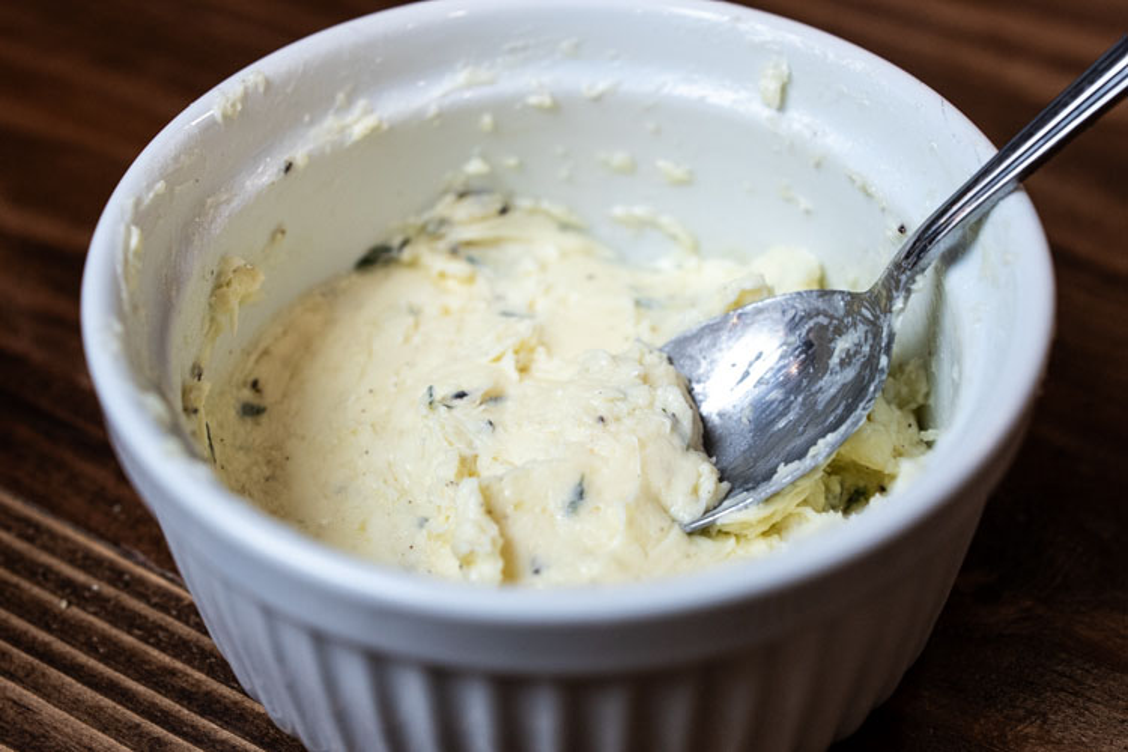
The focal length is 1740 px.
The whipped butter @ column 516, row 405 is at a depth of 0.167m.
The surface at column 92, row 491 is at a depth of 0.175m.
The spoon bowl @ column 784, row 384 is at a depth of 0.164m.
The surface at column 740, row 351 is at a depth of 0.168m.
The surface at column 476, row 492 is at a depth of 0.152m.
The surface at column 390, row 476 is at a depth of 0.164m.
